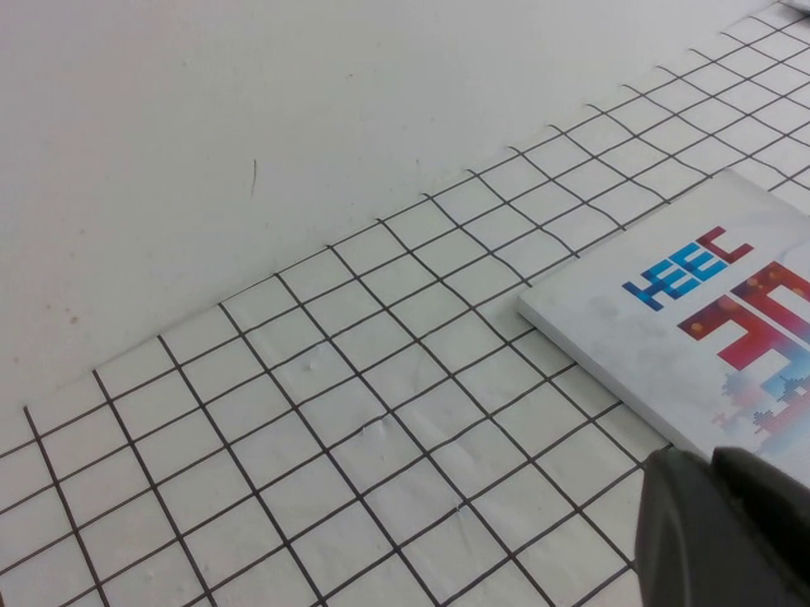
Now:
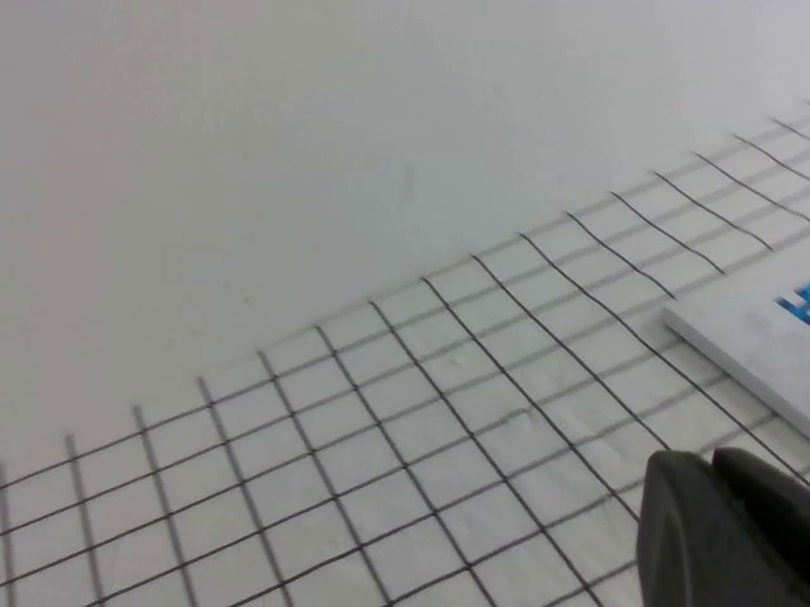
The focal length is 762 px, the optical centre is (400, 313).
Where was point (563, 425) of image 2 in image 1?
[418, 430]
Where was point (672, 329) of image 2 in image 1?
[525, 318]
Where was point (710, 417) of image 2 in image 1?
[559, 410]
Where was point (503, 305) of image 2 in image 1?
[359, 300]
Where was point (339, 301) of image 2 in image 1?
[182, 308]
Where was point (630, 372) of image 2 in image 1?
[484, 366]
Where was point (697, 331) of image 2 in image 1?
[549, 322]
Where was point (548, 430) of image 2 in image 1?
[403, 437]
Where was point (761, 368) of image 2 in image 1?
[609, 359]
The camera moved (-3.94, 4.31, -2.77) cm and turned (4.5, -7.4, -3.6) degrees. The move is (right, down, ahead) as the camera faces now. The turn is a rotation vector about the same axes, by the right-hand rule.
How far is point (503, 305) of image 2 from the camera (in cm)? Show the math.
Same point in image 1: (359, 300)
Lens distortion: small
Corrected for the turn = (359, 300) rotated by (-4.5, 7.4, 3.6) degrees = (457, 361)
Disparity in y = 361 − 305 = 56 px
Pixels from centre = 361 − 313 = 48 px
Depth = (focal length × move down − pixels from centre × move ahead) / disparity = (762 × 4.31 − 48 × (-2.77)) / 56 = (3284.22 − (-132.96)) / 56 = 3417.18 / 56 = 61.0 cm
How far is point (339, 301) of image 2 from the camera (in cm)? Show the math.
Same point in image 1: (182, 308)
Lens distortion: small
Corrected for the turn = (182, 308) rotated by (-4.5, 7.4, 3.6) degrees = (284, 357)
Disparity in y = 357 − 301 = 56 px
Pixels from centre = 357 − 313 = 44 px
Depth = (focal length × move down − pixels from centre × move ahead) / disparity = (762 × 4.31 − 44 × (-2.77)) / 56 = (3284.22 − (-121.88)) / 56 = 3406.1 / 56 = 60.8 cm
